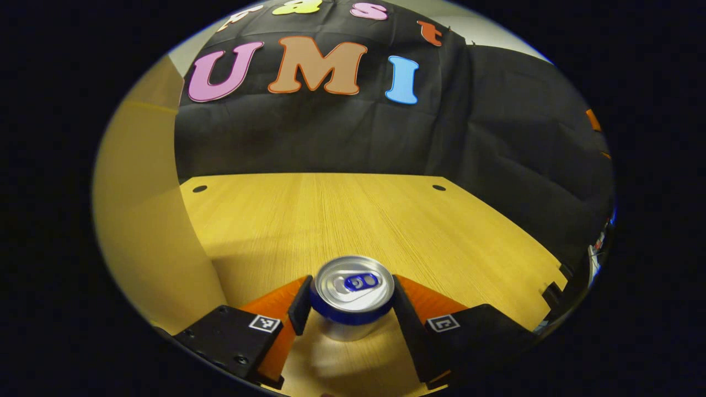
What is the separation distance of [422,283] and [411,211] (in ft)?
0.744

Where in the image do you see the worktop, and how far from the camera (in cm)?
(353,215), 36.7 cm

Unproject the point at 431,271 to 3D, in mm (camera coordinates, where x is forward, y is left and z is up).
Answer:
(226, -119, -123)

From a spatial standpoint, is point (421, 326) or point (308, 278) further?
point (308, 278)

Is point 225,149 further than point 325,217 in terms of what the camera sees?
Yes

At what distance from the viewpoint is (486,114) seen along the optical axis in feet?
1.699

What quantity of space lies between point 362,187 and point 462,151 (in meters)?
0.528

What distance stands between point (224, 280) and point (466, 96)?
3.244 ft

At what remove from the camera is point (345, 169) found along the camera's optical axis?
2.325ft

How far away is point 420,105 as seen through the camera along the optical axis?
0.585m

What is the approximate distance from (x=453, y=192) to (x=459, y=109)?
0.420 m

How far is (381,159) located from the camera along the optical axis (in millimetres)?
736

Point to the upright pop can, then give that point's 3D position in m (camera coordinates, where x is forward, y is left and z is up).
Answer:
(352, 293), at (0.106, 0.001, -0.074)

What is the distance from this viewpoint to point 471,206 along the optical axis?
0.458 m

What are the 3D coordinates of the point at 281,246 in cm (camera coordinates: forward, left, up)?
(25.4, 11.6, -8.3)

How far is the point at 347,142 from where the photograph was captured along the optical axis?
64.6 centimetres

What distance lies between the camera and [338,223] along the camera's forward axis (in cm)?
33.3

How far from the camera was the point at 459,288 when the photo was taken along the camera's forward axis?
7.49 inches

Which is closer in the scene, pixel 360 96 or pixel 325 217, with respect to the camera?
pixel 325 217
